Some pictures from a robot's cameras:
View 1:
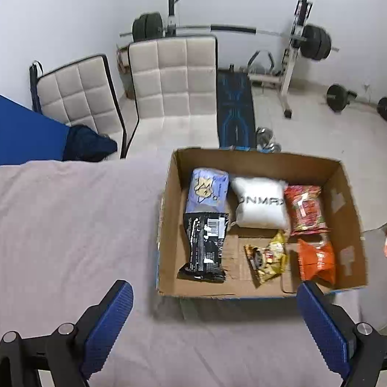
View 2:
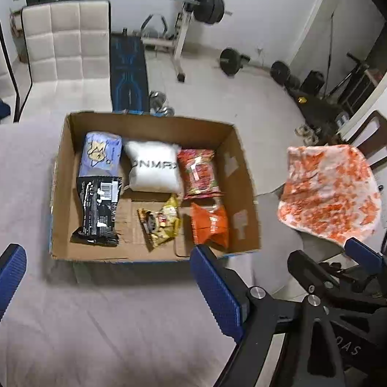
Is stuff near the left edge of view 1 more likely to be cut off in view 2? yes
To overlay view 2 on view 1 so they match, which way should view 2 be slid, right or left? right
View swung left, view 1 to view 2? no
